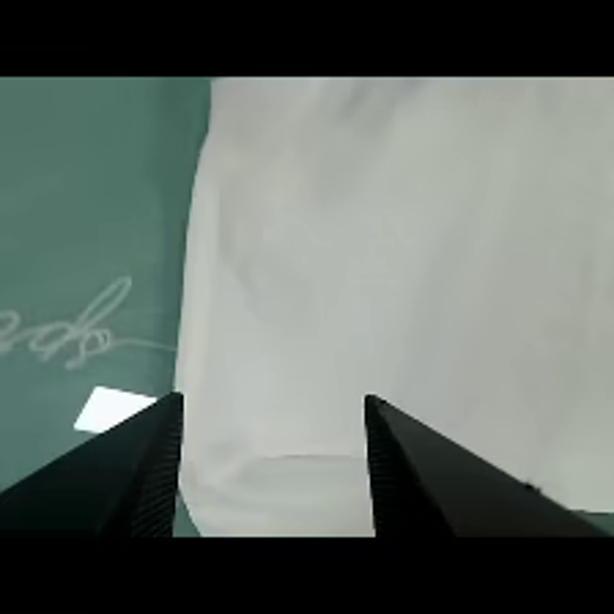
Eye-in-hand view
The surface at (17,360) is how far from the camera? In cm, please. Looks like 24.3 centimetres.
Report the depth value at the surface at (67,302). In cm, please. Roughly 24.0 centimetres from the viewpoint.
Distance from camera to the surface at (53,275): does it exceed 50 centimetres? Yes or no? No.
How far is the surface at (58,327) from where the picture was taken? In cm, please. It's about 24.4 centimetres away.
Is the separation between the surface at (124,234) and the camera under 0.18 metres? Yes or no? No.
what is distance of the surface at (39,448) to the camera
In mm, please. That's 273 millimetres.
